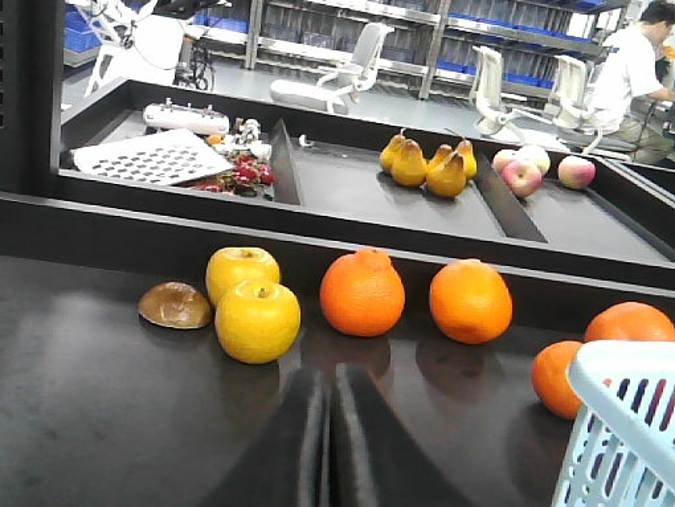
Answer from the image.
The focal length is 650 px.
How far does the camera sit from the basket near (642, 466)? In cm, please. Tell me briefly. From the viewpoint of this photo, the basket near (642, 466) is 39.4 centimetres away.
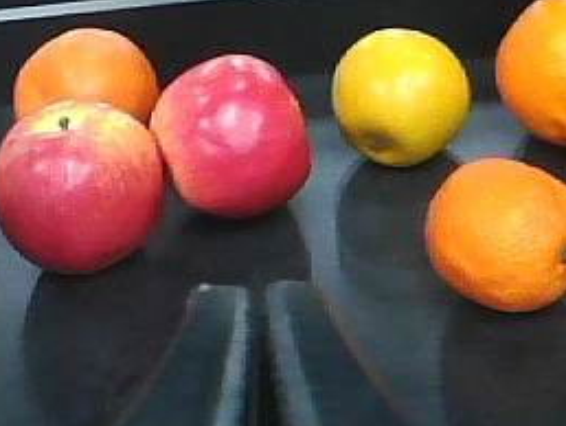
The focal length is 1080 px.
How far does the camera sit from pixel (352, 363)? In cm, please. Tell me briefly. From the viewpoint of this photo, pixel (352, 363) is 10.0 centimetres away.
